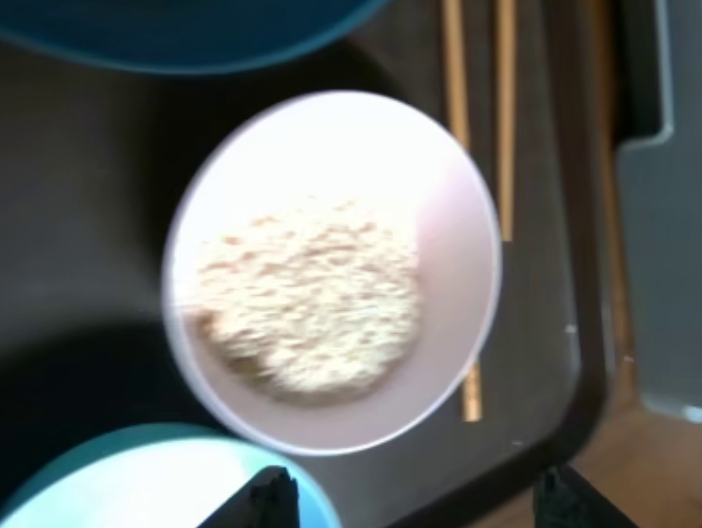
[INFO] Image-frame vertical shift to point the jaws at the cream-white bowl at <338, 143>: up
[INFO] offset from gripper axis to the black tray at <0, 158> (mm): left 125, then up 24
[INFO] Wrist image vertical direction from the tool axis for the dark blue bowl at <162, 4>: up
[INFO] the dark blue bowl at <162, 4> lateral displacement from the gripper axis (mm): left 79
[INFO] left or right from the jaws to the cream-white bowl at <338, 143>: left
[INFO] TCP to the black tray along tool axis (mm): 112
